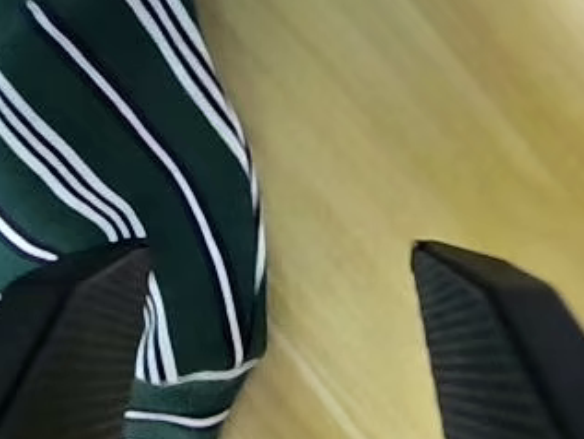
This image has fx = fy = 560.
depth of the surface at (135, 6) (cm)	12.0
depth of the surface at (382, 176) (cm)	14.0
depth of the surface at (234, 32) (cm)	13.7
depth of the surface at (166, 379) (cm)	13.8
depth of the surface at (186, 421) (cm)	15.1
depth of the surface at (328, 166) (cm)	14.1
